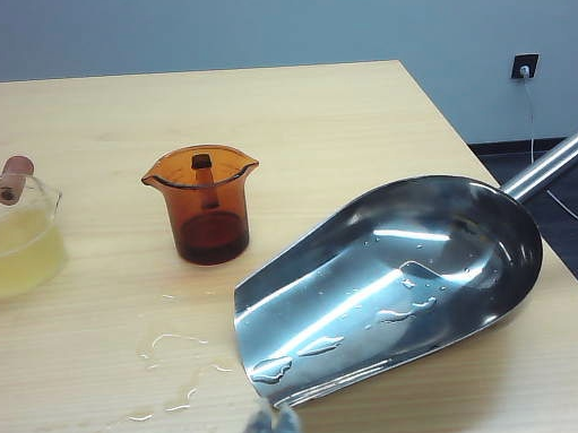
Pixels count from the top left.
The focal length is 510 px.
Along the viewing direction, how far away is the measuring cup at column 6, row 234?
Approx. 31.4 centimetres

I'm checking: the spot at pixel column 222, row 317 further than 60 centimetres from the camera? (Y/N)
N

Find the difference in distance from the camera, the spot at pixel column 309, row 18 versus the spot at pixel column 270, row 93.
Approx. 109.6 centimetres

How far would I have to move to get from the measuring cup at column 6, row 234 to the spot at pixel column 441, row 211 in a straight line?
Approx. 25.9 centimetres

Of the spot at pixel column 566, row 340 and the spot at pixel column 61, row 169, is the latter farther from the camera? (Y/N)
Y

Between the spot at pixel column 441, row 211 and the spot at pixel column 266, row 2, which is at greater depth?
The spot at pixel column 266, row 2

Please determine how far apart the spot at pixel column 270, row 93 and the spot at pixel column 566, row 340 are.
Approx. 43.0 centimetres

